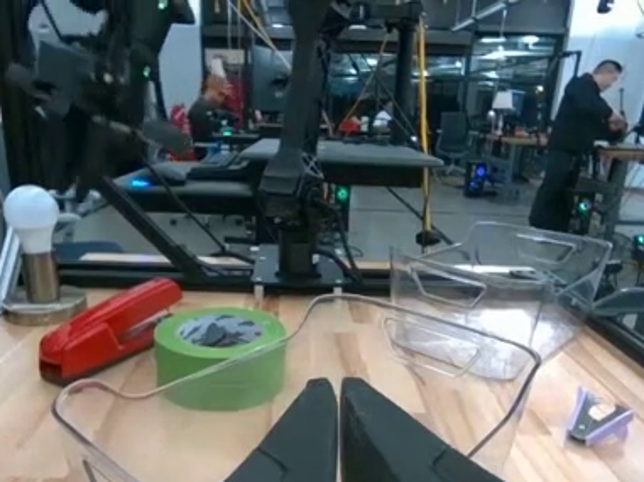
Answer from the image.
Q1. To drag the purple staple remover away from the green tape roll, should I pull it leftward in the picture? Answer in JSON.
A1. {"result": "no"}

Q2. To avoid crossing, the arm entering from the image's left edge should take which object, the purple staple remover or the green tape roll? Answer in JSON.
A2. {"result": "the green tape roll"}

